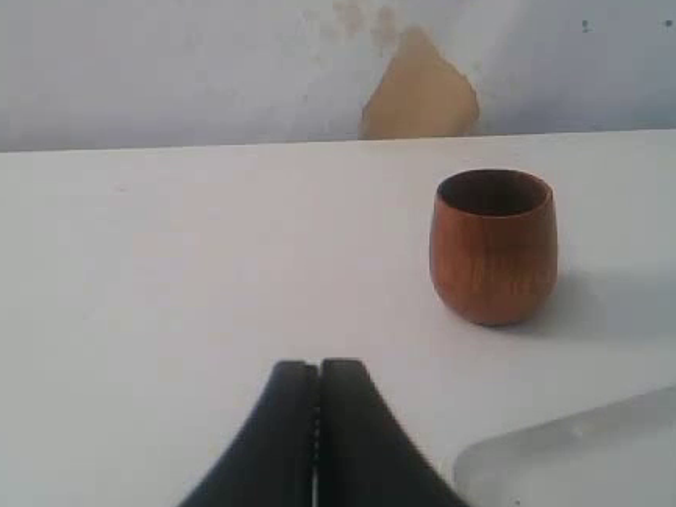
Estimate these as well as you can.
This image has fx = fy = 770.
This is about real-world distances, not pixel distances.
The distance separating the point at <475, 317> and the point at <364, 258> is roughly 10.3 cm.
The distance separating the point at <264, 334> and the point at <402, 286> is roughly 9.6 cm.
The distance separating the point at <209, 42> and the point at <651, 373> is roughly 44.7 cm.
